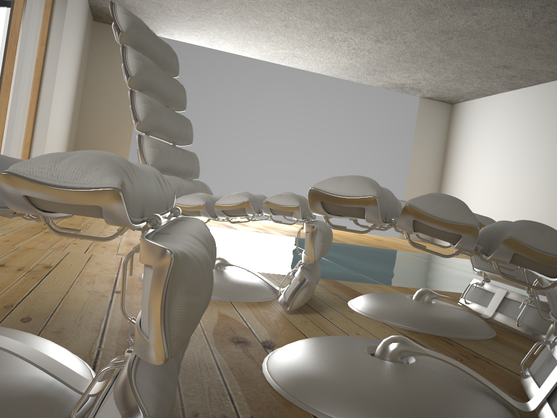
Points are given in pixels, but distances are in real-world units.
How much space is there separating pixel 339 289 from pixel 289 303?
2.30 ft

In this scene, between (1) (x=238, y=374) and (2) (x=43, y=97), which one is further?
(2) (x=43, y=97)

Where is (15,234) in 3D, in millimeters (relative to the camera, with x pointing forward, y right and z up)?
(2396, -1307, -198)

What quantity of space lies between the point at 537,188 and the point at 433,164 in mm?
2167

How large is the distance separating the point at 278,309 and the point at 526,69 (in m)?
5.81

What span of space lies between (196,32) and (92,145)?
2151 millimetres

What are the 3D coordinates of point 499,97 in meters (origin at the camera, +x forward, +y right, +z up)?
(7.34, 3.36, 1.47)

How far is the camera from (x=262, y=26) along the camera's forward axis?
5.99 metres

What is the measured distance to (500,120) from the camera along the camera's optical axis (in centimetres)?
725

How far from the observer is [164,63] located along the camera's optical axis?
205 centimetres

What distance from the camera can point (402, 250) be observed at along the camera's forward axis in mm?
5373

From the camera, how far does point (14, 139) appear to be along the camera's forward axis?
4161 millimetres

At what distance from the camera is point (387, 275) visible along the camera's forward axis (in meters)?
2.98

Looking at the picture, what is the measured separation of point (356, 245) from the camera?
5.14 meters

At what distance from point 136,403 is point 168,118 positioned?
145 cm

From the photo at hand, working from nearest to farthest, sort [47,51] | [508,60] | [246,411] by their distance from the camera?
[246,411] → [47,51] → [508,60]

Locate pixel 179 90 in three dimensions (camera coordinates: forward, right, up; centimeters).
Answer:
(205, -42, 44)

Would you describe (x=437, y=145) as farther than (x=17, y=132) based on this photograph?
Yes

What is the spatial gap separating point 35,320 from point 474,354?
1199 millimetres

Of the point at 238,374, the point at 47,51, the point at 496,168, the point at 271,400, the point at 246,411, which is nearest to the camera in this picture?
the point at 246,411

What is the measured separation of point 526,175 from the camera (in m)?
6.60

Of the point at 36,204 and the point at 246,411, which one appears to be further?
the point at 246,411

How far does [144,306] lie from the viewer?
54cm
